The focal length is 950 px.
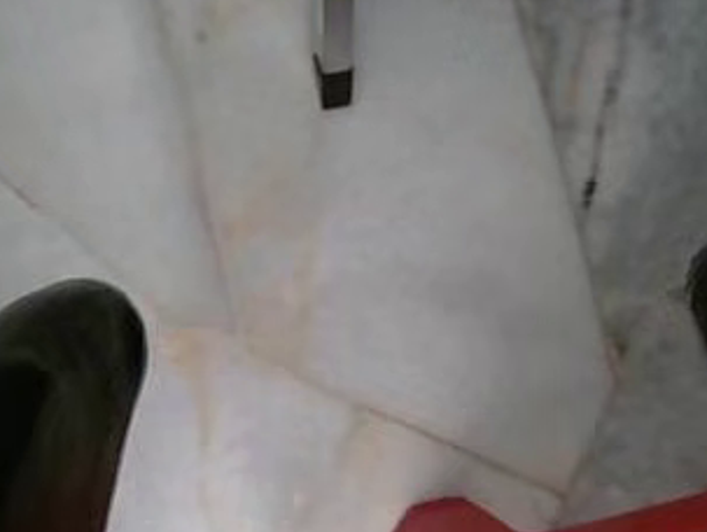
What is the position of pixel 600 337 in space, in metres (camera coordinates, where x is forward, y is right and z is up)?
(0.661, 0.169, -0.050)

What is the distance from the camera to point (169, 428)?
0.61m

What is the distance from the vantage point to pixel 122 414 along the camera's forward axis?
93mm

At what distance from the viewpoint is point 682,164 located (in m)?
0.67

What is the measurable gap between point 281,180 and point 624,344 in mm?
260

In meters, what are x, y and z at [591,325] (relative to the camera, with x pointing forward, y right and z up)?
(0.660, 0.162, -0.042)

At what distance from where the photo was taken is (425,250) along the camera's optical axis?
0.64 meters

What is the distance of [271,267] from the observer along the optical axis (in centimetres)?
62.3

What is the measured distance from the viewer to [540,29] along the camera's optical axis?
65.4 cm

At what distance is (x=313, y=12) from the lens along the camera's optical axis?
619 millimetres

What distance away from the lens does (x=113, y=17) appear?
60.9 cm

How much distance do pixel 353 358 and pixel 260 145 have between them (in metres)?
0.15

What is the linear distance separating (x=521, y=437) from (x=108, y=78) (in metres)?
0.36

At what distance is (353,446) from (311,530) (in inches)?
2.50

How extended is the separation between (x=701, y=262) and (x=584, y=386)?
0.57 m

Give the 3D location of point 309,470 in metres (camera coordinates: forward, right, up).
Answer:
(0.629, -0.030, -0.138)

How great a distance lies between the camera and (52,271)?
601 mm

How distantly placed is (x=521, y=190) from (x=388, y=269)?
0.345ft
